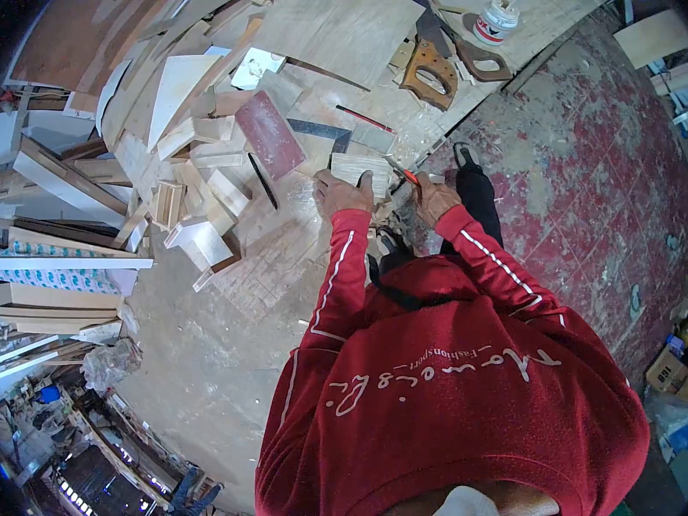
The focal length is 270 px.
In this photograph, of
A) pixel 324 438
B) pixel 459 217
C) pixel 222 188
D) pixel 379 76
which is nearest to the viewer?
pixel 324 438

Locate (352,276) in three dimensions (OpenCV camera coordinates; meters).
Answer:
(0.012, 0.028, 0.409)

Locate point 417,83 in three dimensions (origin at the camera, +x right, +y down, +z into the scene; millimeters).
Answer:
(145, -358, 440)

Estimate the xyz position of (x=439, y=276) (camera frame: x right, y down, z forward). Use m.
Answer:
(0.155, 0.030, 0.414)

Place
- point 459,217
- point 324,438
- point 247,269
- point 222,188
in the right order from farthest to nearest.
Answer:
point 247,269, point 222,188, point 459,217, point 324,438

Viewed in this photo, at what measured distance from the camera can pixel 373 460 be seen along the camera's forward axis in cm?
15.2

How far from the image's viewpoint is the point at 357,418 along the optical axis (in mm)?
201

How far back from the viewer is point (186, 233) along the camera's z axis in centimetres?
63.4

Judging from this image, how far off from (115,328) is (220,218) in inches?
97.31

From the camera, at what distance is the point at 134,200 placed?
1.455 meters

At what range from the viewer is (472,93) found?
45.0 centimetres

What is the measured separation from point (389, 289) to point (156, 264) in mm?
1836

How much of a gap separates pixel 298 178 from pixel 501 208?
3.096 ft

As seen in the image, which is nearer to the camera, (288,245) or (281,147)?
(281,147)

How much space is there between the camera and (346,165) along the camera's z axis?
496mm

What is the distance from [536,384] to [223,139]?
28.47 inches

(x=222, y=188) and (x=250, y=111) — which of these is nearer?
(x=250, y=111)

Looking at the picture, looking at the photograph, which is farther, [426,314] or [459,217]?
[459,217]

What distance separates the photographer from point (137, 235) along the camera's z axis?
1.538 m

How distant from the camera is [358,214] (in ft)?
1.416

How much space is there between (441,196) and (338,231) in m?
0.187

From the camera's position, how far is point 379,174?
0.502 m

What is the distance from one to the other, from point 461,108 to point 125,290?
248.7 centimetres
